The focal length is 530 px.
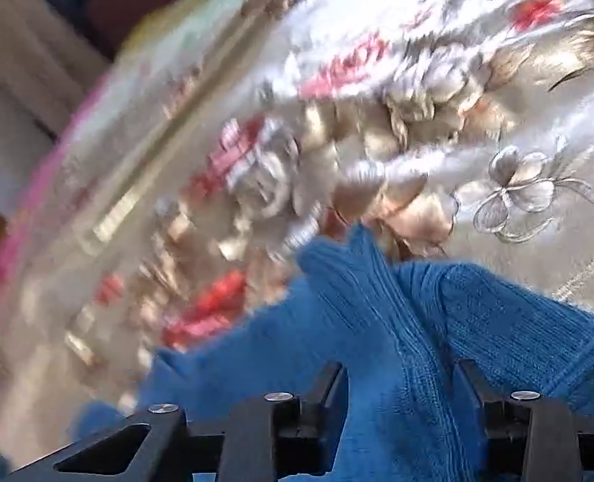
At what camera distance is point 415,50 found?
307 millimetres

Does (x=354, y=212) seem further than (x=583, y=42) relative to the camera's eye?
Yes

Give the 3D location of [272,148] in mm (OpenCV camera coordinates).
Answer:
(-18, -64, 362)

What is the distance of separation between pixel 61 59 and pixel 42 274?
185.9 centimetres

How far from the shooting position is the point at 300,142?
0.339 m

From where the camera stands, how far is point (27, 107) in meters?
2.234

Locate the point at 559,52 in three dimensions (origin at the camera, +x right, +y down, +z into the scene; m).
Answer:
(0.121, -0.092, 0.217)

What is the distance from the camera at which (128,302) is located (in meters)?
0.415

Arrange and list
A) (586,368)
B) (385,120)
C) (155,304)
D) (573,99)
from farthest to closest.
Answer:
(155,304)
(385,120)
(573,99)
(586,368)

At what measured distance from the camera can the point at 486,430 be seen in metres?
0.088

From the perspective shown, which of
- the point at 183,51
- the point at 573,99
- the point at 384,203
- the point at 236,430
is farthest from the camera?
the point at 183,51

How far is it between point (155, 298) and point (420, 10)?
0.925ft

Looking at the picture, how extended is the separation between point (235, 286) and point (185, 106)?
32.3 cm

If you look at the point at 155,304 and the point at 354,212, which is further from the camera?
the point at 155,304

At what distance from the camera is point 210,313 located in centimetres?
31.8

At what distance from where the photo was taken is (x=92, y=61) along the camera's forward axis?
216.6 cm

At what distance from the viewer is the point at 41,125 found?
92.45 inches

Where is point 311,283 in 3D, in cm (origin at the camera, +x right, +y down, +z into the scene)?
(0.6, 1.8, 22.8)

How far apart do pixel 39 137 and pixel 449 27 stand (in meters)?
2.525

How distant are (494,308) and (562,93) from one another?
0.113m

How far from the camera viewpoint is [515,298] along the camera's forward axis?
6.12 inches

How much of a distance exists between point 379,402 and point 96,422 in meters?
0.199

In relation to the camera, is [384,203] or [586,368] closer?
[586,368]
